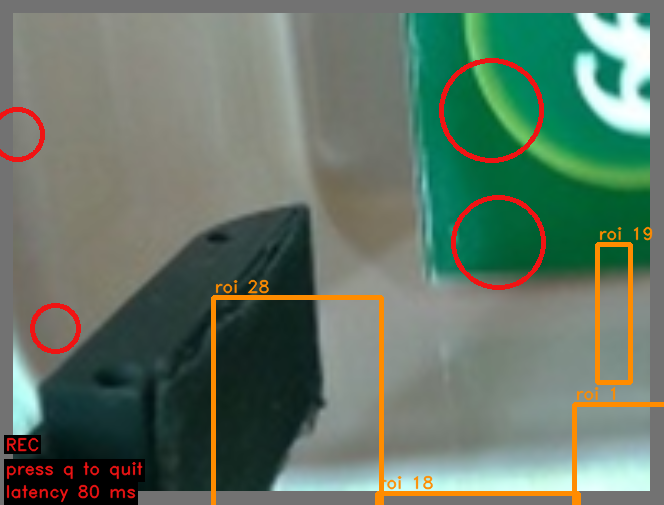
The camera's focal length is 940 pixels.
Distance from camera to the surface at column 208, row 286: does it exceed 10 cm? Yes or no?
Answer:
no
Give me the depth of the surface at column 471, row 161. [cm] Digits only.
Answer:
15.0
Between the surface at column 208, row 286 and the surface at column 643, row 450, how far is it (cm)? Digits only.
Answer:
19.1
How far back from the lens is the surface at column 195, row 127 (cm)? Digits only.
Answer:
24.2
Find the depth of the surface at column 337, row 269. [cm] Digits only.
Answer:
24.5
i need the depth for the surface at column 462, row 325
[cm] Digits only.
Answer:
24.3
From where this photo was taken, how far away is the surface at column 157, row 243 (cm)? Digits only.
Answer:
25.3
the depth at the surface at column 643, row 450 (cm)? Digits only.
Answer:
24.4
